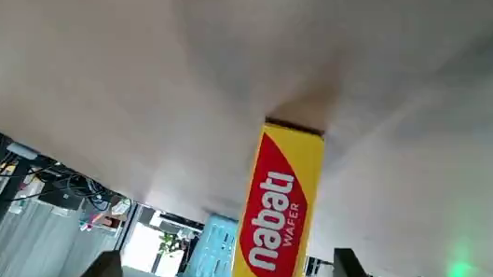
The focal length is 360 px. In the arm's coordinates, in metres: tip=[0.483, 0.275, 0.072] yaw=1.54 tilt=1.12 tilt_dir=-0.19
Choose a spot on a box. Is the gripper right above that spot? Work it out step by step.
Box: at (278, 216)
Spot straight below the gripper: (278, 103)
Gap right in the picture ~ 0.016 m
Gap up in the picture ~ -0.022 m
Picture right, in the arm's axes = (cos(yaw), sin(yaw)) = (cos(1.54), sin(1.54)) = (0.031, 1.000)
Picture up, in the arm's axes = (-sin(yaw), cos(yaw)) = (-1.000, 0.031)
Move = gap right * picture right + gap up * picture up = 0.016 * (0.031, 1.000) + (-0.022) * (-1.000, 0.031) = (0.022, 0.015) m
Goal = tip + move = (0.483, 0.275) + (0.022, 0.015) = (0.505, 0.290) m
Length of the move = sqrt(0.022**2 + 0.015**2) = 0.027 m
Lined up (within 0.02 m)? 0.027 >= 0.02, so no
